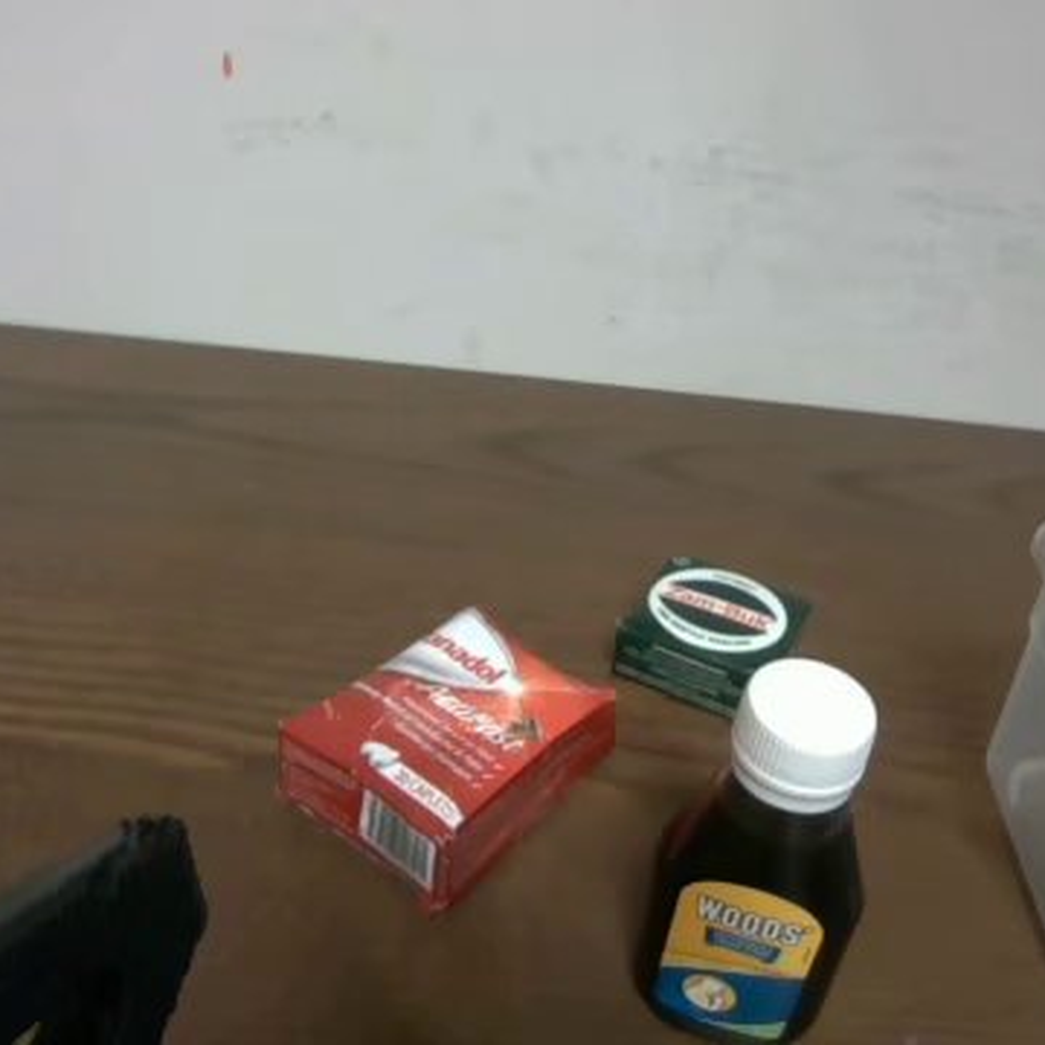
Q: What's the actual width across the white cap at (805, 732) (mm)?
A: around 28 millimetres
Q: Please work out how wide the red box at (448, 747) is. Measure in mm.
A: around 83 millimetres
Q: Find the distance between the white cap at (805, 732) and the red box at (448, 747). Measure in mm.
A: around 126 millimetres
